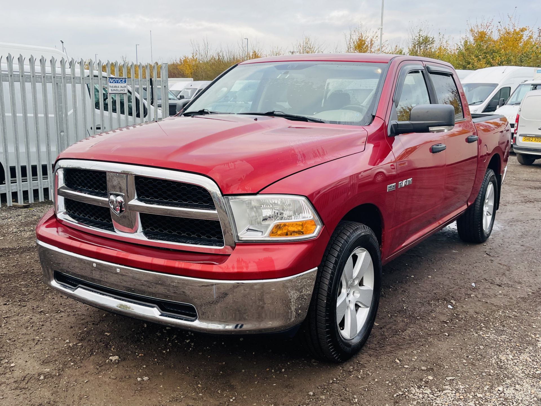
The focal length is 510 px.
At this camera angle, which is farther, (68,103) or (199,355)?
(68,103)

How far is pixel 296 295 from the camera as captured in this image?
2.42m

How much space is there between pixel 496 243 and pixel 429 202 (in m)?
2.23

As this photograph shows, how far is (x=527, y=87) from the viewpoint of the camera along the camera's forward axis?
1458 centimetres

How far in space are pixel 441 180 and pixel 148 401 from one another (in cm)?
271

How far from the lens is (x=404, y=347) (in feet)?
10.5

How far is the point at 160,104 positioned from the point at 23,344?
8.01m

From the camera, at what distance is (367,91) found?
3.52 metres

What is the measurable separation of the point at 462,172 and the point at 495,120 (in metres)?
1.37

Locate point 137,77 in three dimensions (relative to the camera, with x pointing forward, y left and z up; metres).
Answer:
(8.44, 2.22, 2.10)

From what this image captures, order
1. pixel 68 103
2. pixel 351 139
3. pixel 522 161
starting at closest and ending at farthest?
pixel 351 139 < pixel 68 103 < pixel 522 161

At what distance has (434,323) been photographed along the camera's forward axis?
355 centimetres

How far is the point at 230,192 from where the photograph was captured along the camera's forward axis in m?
2.35

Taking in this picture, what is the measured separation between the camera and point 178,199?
8.05ft

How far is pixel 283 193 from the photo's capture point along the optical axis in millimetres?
2424

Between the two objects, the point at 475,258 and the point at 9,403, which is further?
the point at 475,258

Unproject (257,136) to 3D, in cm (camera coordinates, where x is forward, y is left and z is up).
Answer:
(287, 7, 38)

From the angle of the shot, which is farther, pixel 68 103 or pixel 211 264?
pixel 68 103

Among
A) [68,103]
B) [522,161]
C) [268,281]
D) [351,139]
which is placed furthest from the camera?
[522,161]

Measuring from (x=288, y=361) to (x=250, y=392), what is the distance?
380 mm

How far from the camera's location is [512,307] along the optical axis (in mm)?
3869

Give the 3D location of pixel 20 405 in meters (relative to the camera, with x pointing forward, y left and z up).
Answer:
(2.53, 1.25, -1.01)

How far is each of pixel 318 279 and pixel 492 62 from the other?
97.7 feet
